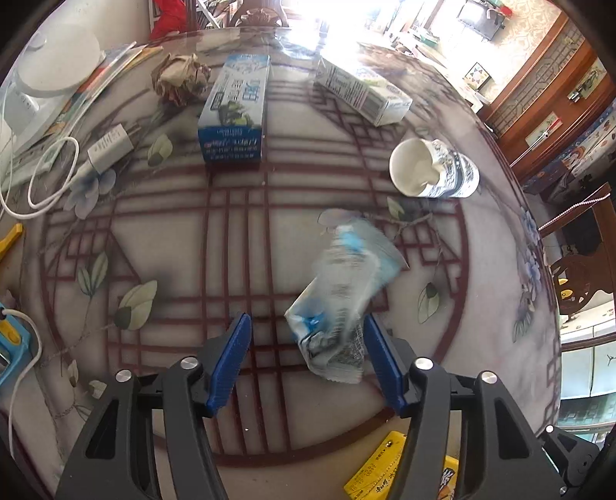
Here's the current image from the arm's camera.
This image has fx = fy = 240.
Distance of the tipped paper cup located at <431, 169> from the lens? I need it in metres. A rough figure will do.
0.16 m.
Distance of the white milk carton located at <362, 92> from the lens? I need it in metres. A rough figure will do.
0.20 m.
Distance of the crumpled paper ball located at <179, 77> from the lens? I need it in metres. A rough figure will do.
0.14 m.
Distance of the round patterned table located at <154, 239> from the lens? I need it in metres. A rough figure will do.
0.14 m.
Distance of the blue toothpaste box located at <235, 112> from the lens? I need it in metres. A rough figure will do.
0.14 m.
